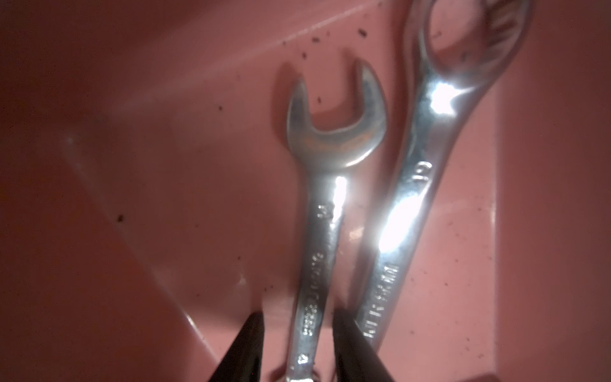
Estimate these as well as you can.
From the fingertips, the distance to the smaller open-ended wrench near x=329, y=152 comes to 7 cm.
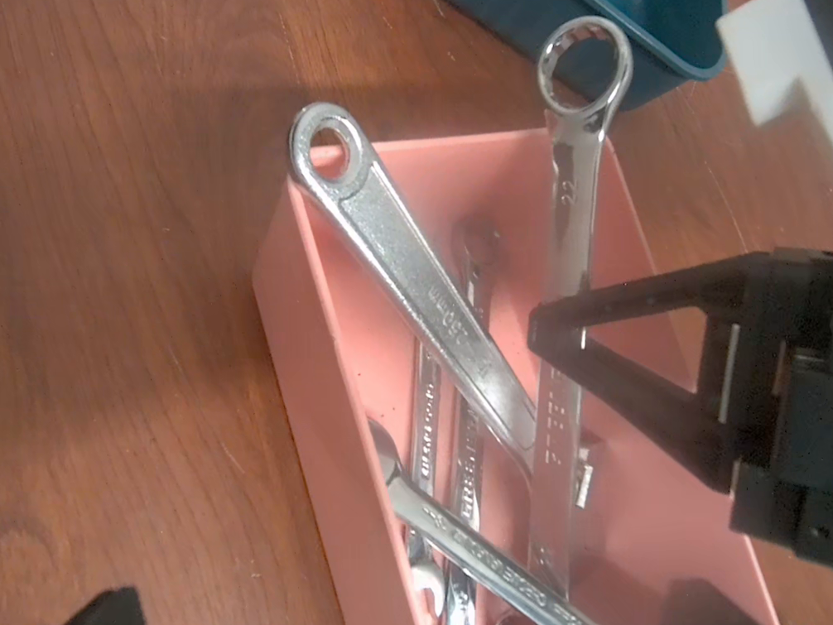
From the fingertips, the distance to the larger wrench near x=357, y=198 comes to 11 cm.
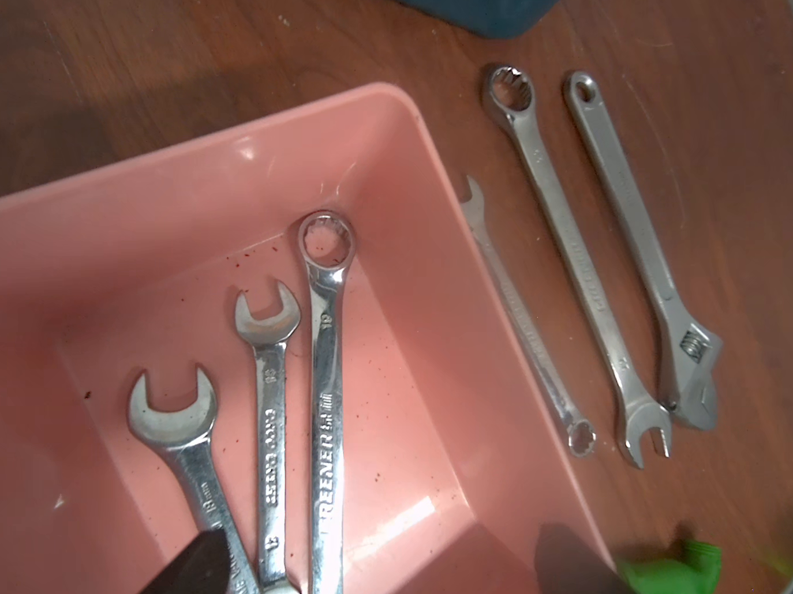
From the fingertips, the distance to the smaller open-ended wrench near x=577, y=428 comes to 19 cm.
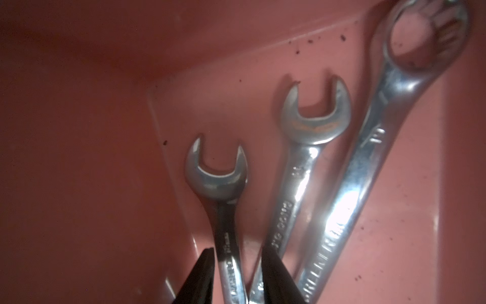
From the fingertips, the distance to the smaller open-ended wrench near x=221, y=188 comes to 3 cm.
